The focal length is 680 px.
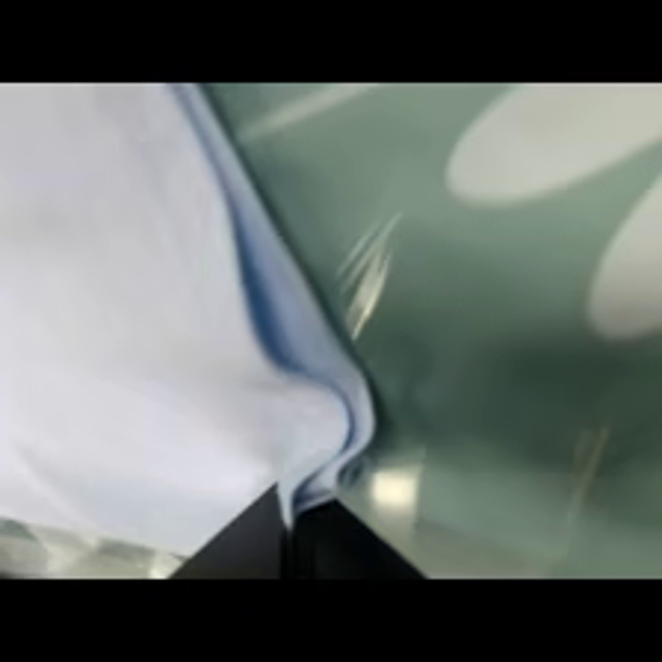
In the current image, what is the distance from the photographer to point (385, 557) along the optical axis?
5.47 inches
